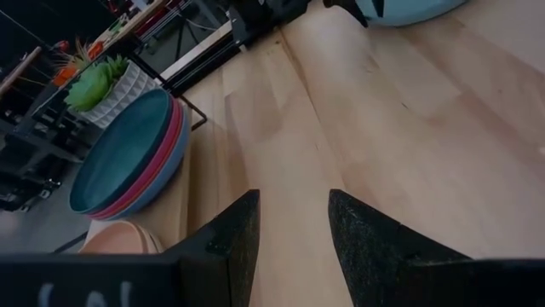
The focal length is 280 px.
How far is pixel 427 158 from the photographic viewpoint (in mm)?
238

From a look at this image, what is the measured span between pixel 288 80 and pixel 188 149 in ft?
0.575

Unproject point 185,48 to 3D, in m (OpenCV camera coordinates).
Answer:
(-1.077, -1.304, 3.312)

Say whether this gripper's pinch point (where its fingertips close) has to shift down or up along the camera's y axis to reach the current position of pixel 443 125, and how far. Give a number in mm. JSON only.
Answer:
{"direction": "up", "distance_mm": 46}

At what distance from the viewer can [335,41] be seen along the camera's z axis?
39.6 cm

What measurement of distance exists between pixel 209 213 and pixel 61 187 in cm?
351.4

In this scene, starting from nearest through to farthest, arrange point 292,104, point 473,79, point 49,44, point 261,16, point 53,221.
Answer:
point 473,79
point 292,104
point 261,16
point 53,221
point 49,44

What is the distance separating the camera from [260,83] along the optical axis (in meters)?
0.446

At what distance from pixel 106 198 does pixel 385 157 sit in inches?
11.66

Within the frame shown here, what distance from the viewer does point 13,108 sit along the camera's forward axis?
3.290 metres

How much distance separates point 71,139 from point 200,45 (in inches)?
151.25

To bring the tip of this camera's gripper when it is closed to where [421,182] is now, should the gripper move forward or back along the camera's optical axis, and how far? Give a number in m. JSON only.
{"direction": "forward", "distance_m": 0.119}

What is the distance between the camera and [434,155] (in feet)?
0.770

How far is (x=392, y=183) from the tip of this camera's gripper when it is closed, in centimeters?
16.2

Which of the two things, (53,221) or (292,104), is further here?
(53,221)

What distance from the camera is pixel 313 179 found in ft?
0.949

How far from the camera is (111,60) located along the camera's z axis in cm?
47.2

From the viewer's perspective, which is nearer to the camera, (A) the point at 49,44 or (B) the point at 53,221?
(B) the point at 53,221

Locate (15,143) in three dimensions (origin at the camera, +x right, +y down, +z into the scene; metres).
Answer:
(-2.699, -0.133, 2.849)

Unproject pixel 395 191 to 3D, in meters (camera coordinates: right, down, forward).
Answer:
(0.104, 0.030, 0.237)

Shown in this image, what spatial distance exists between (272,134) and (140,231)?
0.190 meters

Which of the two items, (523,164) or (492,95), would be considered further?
(492,95)

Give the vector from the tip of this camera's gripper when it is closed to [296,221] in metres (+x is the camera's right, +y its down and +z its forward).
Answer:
(0.012, 0.045, 0.164)

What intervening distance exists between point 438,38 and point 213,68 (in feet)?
1.343

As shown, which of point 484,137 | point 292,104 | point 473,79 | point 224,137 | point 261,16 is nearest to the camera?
point 484,137

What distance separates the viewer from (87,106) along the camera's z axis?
445 mm

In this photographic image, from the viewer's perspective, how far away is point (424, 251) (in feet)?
0.200
